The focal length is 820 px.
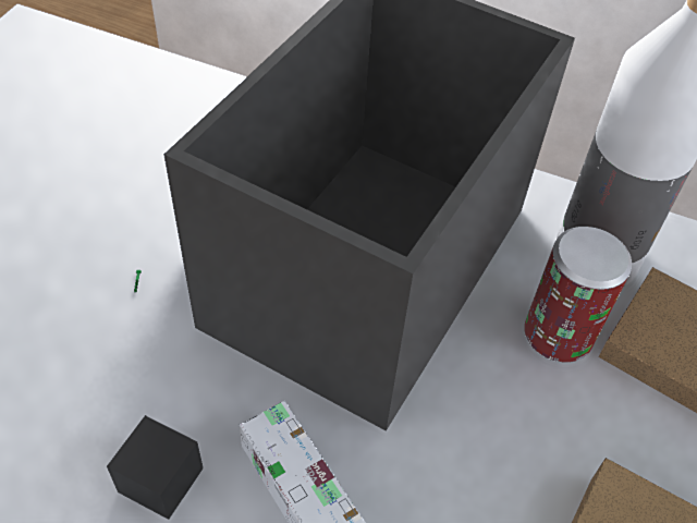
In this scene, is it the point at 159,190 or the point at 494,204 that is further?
the point at 159,190

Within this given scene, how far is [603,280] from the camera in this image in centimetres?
65.8

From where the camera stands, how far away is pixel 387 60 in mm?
810

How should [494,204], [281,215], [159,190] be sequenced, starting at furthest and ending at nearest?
[159,190] → [494,204] → [281,215]

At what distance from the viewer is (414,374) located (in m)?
0.705

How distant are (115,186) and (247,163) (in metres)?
0.236

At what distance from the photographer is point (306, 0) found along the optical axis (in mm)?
1233

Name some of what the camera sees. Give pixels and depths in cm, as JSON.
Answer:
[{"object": "block", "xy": [156, 466], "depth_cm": 62.3}, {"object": "bottle", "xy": [653, 128], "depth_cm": 64.5}, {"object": "can", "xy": [576, 293], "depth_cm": 66.9}, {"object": "box", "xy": [695, 351], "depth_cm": 73.2}]

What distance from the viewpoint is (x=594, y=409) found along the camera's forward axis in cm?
72.3

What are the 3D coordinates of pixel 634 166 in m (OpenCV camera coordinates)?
(0.239, -0.080, 0.680)

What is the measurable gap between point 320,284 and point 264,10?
2.629ft

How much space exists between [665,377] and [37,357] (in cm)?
55.3

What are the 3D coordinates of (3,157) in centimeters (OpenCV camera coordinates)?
(-36.4, -11.0, 88.2)

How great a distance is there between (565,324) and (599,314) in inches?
1.18

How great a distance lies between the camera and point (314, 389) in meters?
0.718

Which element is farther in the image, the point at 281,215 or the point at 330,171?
the point at 330,171

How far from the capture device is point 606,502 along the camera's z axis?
62.4 centimetres

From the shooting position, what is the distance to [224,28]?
1339 mm
